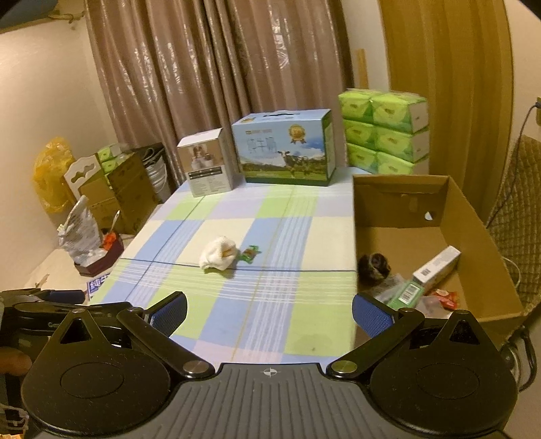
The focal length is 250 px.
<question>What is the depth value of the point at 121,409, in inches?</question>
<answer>From the viewpoint of this photo, the point at 121,409 is 1.5 in away.</answer>
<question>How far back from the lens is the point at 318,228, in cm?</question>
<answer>The distance from the camera to the point at 318,228 is 58.0 cm.</answer>
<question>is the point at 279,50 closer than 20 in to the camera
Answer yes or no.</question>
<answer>no</answer>
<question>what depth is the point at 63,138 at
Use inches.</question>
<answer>The range from the camera to the point at 63,138 is 47.6 in.</answer>
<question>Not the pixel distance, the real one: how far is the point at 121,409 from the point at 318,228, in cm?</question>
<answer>Going straight from the point at 121,409 to the point at 318,228 covers 56.4 cm.</answer>
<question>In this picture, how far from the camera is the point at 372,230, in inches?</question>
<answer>The camera is separated from the point at 372,230 by 20.8 in.</answer>
